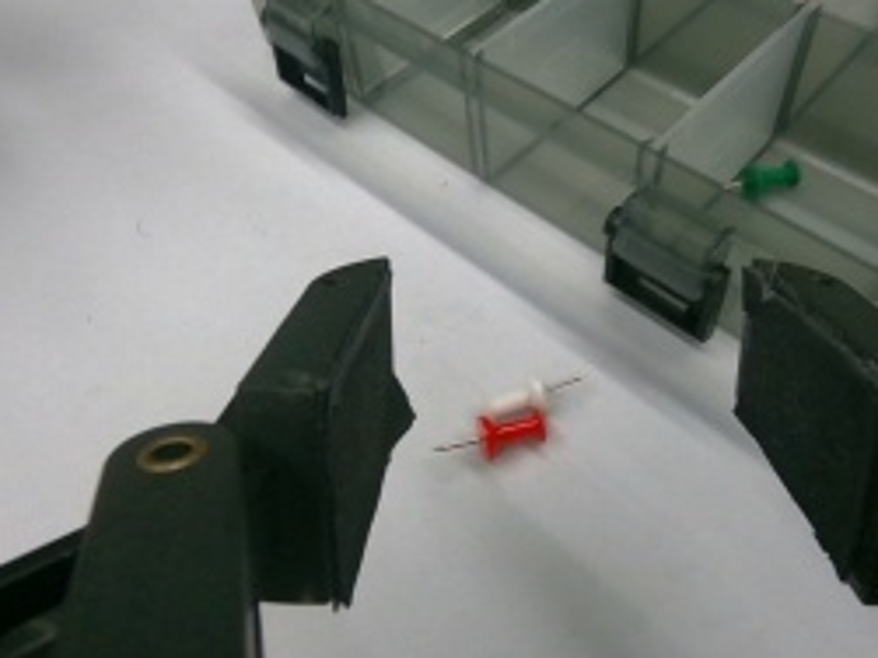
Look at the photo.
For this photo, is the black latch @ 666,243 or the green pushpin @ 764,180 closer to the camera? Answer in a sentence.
Of the green pushpin @ 764,180 and the black latch @ 666,243, the one nearer the lens is the black latch.
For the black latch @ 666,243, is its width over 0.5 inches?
Yes.
